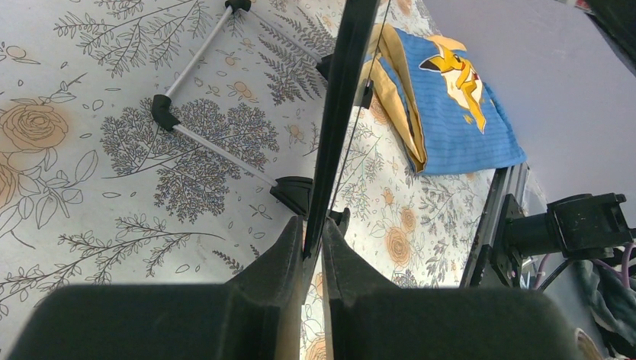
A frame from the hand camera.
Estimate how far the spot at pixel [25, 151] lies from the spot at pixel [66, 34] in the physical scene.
8.0 cm.
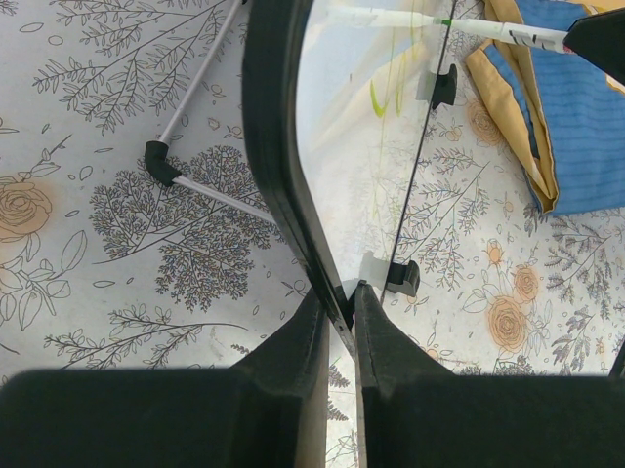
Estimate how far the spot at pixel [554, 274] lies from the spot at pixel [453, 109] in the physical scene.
16.3 cm.
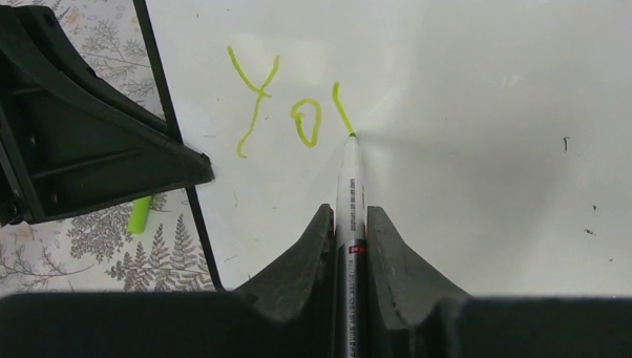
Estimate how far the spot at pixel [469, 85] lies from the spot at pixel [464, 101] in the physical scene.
0.8 cm.
